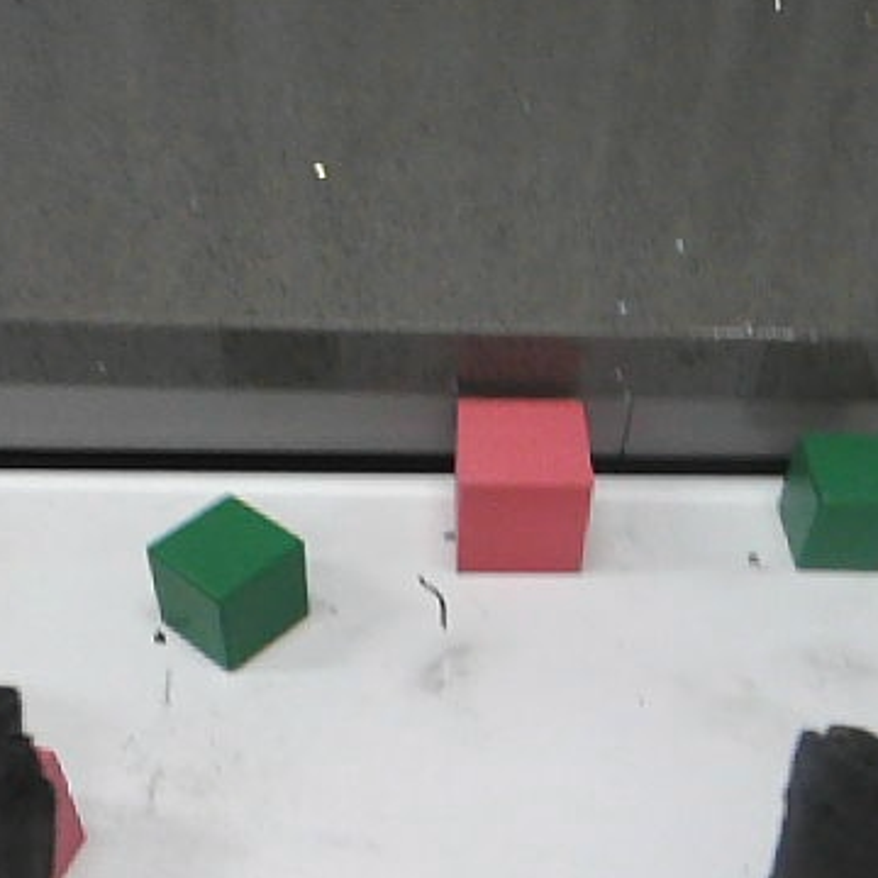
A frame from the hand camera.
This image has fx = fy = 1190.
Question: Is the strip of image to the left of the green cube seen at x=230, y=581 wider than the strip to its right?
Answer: no

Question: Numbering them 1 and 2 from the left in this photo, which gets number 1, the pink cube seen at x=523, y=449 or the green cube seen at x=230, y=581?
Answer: the green cube

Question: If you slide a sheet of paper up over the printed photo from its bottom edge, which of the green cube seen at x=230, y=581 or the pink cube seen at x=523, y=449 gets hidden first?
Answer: the green cube

